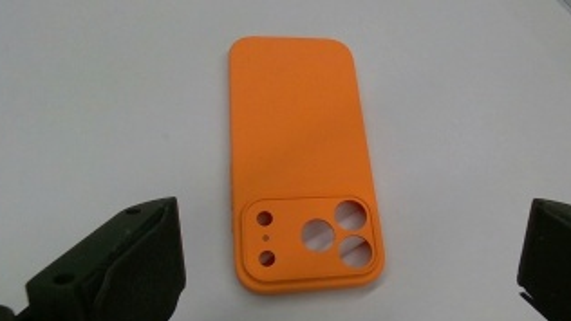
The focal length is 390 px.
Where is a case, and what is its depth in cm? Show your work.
Pixel: (300, 163)
Opposite edges: (230, 167), (368, 157)
Size in pixels = √((368 - 230)² + (167 - 157)²) = 138 px
Actual size ≈ 7.5 cm
Distance from the camera = focal length × actual size / size in pixels = 390 × 7.5 / 138 = 21.2 cm
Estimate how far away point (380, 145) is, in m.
0.236
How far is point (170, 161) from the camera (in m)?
0.212
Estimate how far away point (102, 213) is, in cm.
19.6
